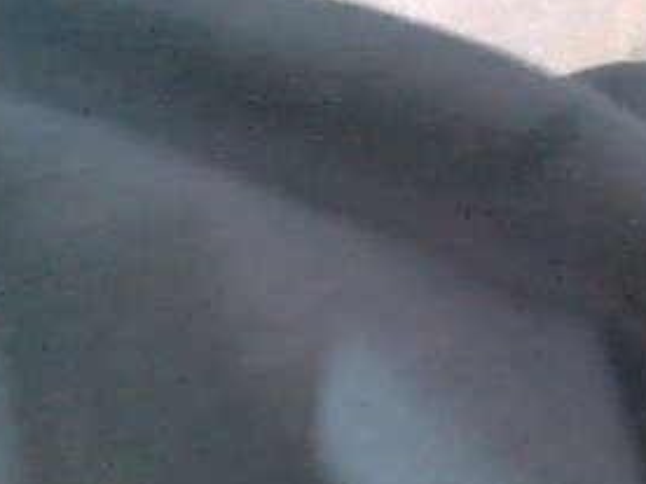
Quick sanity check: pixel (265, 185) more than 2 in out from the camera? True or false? True
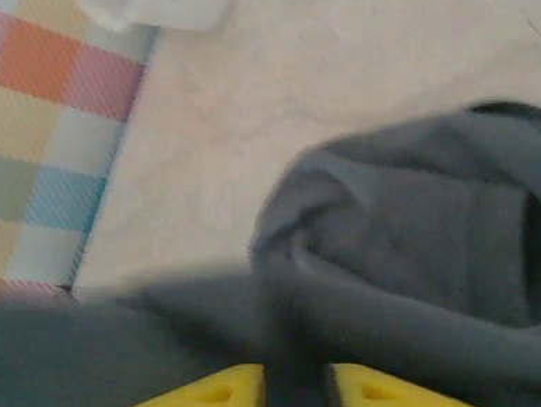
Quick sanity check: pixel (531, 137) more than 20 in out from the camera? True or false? False
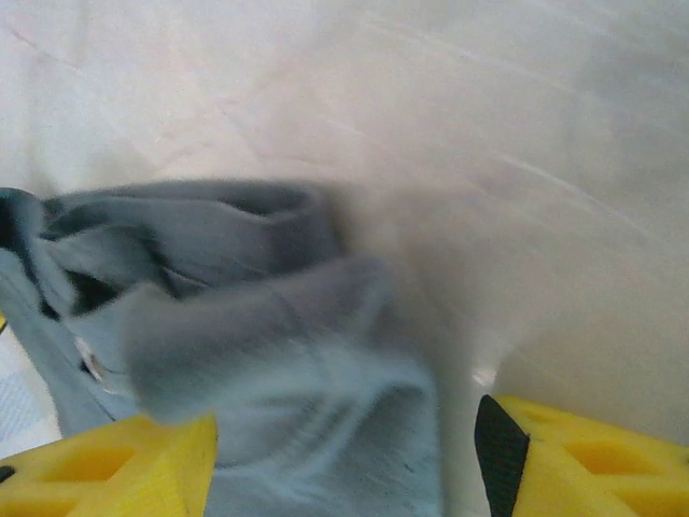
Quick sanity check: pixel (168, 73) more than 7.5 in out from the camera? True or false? False
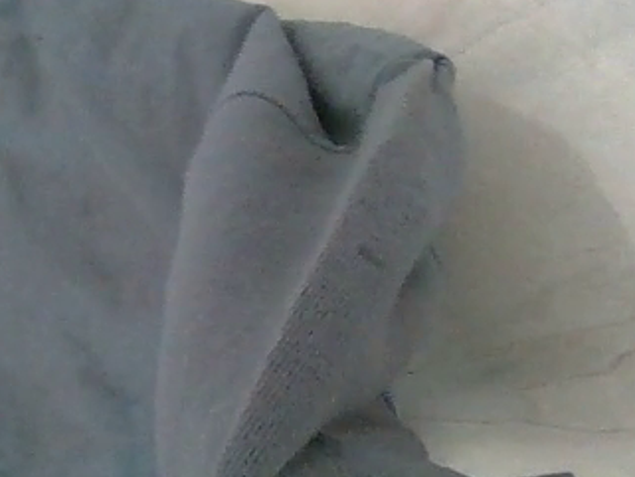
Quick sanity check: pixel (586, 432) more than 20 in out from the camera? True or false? False
